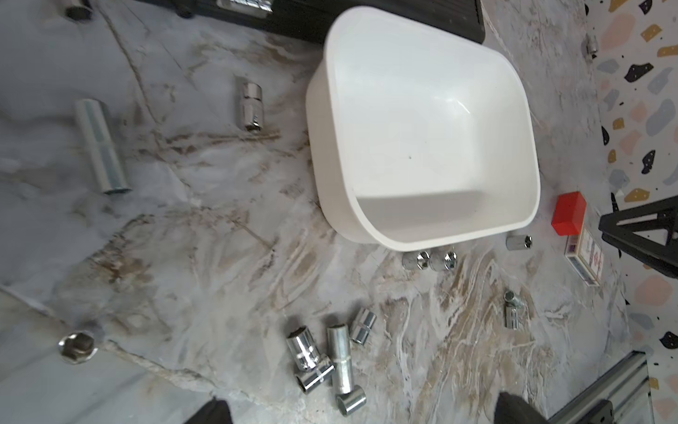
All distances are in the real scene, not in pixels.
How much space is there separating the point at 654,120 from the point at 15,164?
0.896m

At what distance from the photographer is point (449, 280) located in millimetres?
325

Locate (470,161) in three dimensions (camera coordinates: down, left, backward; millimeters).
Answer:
(-55, -158, -367)

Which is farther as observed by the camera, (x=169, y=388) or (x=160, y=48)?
(x=160, y=48)

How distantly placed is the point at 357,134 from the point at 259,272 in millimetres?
141

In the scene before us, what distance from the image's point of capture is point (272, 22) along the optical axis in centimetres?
24.3

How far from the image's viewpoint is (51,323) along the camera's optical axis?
175 millimetres

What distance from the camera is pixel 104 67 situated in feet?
0.678

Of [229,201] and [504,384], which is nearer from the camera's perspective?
[229,201]

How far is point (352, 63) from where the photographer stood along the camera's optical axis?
27.7 cm

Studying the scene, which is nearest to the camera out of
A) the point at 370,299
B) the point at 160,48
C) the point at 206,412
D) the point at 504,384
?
the point at 206,412

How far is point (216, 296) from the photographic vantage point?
0.215 metres

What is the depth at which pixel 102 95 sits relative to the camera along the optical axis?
204 millimetres

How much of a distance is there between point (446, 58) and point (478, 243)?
7.53 inches

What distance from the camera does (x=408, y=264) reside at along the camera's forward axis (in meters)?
0.294

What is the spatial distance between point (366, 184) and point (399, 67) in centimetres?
10.6

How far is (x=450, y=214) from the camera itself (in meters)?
0.334

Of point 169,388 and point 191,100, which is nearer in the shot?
point 169,388

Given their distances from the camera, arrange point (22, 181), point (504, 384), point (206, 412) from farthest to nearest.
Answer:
point (504, 384) → point (22, 181) → point (206, 412)

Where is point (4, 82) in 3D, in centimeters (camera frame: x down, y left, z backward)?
(-6.3, 17.3, -18.4)

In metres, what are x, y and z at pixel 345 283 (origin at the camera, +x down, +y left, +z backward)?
(0.058, -0.007, -0.264)

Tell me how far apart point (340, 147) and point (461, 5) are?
203 millimetres

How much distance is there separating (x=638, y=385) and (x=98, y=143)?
85.8 cm
